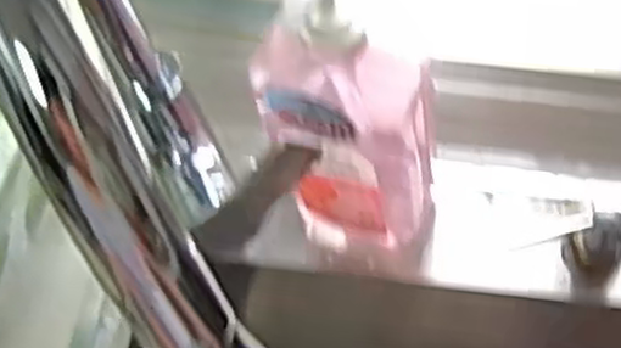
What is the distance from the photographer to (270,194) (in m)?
0.497

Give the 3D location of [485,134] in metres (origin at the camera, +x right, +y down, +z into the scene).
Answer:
(0.193, -0.044, 0.988)

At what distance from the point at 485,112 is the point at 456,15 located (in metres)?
0.217

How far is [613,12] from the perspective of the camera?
30.01 inches

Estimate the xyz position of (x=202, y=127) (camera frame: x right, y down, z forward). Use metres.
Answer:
(-0.062, -0.028, 0.567)

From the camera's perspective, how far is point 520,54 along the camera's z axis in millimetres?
783

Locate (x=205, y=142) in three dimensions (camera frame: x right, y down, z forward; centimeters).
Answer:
(-6.0, -1.9, 56.7)

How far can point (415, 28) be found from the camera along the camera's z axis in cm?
77.0

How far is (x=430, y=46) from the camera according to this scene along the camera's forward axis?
2.553 feet

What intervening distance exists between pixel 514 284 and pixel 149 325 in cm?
41.8

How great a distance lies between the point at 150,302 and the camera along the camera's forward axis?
28.4 centimetres

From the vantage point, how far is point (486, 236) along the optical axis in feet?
2.166

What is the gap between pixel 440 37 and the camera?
2.550 feet

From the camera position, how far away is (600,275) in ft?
2.105
